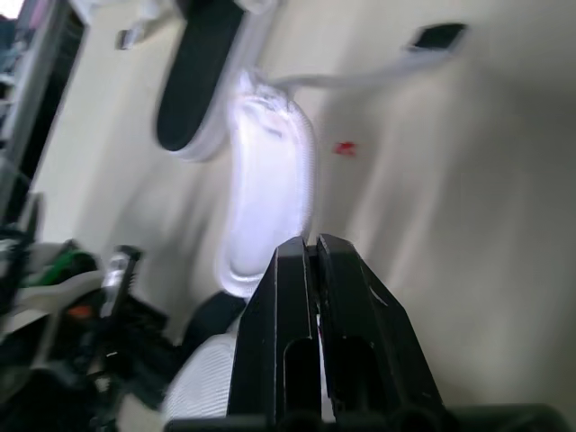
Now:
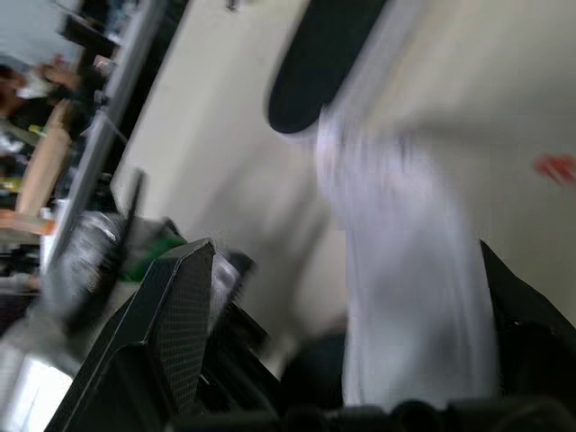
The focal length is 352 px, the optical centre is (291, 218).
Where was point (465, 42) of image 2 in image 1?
[289, 69]
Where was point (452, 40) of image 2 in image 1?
[281, 67]
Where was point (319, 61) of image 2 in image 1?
[189, 89]
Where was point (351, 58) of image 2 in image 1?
[212, 85]
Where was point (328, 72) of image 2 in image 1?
[197, 97]
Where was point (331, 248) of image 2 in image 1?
[214, 239]
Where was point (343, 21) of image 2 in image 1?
[204, 56]
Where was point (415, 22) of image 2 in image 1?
[258, 55]
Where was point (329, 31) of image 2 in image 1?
[195, 64]
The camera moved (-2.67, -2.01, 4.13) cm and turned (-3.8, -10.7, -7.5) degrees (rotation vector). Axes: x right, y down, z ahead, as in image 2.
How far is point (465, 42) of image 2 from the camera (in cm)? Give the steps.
Same point in image 1: (289, 69)
Lens distortion: small
With the camera's turn undone = (289, 69) rotated by (3.8, 10.7, 7.5) degrees = (379, 42)
Parallax in x = 379 - 465 = -86 px
Pixels from centre = 379 - 291 = 88 px
Depth = (focal length * move right - pixels from centre * move ahead) / parallax = (352 * (-2.67) - 88 * 4.13) / (-86) = (-939.84 - 363.44) / (-86) = -1303.28 / (-86) = 15.2 cm
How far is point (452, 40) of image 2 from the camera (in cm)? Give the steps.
Same point in image 1: (281, 67)
Lens distortion: small
With the camera's turn undone = (281, 67) rotated by (3.8, 10.7, 7.5) degrees = (370, 40)
Parallax in x = 370 - 452 = -82 px
Pixels from centre = 370 - 291 = 79 px
Depth = (focal length * move right - pixels from centre * move ahead) / parallax = (352 * (-2.67) - 79 * 4.13) / (-82) = (-939.84 - 326.27) / (-82) = -1266.11 / (-82) = 15.4 cm
